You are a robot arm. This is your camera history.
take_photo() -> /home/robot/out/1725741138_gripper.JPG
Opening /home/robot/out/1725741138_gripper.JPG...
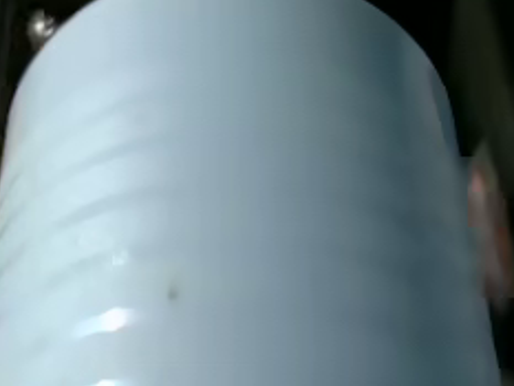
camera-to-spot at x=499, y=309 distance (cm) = 11.0
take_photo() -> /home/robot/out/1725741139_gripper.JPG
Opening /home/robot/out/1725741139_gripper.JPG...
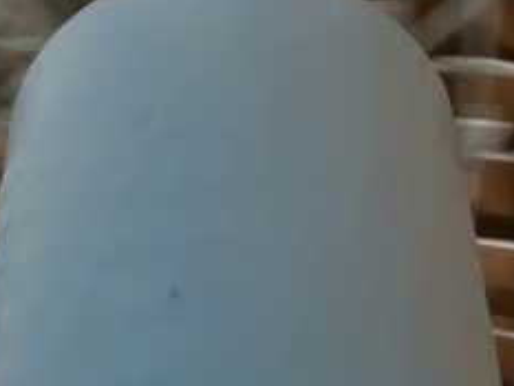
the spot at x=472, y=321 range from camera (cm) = 8.1
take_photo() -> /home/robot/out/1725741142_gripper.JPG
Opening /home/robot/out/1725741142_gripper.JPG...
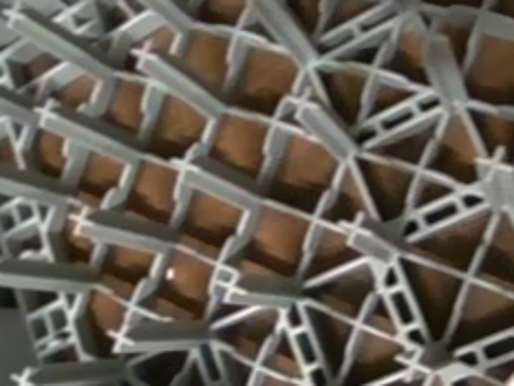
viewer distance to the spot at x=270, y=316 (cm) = 35.3
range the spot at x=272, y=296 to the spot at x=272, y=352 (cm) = 5.3
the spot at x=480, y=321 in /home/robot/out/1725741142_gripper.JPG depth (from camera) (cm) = 31.9
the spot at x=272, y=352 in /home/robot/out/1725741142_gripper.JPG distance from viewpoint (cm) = 34.6
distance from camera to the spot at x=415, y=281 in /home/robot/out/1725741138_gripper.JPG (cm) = 7.5
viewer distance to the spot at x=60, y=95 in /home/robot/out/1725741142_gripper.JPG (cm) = 42.8
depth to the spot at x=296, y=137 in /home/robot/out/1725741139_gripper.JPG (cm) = 7.8
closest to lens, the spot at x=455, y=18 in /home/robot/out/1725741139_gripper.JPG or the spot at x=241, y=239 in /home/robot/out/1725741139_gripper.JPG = spot at x=241, y=239 in /home/robot/out/1725741139_gripper.JPG
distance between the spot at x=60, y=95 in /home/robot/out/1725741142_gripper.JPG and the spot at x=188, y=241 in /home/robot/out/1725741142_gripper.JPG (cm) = 12.4
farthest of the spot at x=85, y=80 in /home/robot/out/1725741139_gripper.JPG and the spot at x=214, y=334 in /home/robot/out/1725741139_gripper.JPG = spot at x=85, y=80 in /home/robot/out/1725741139_gripper.JPG
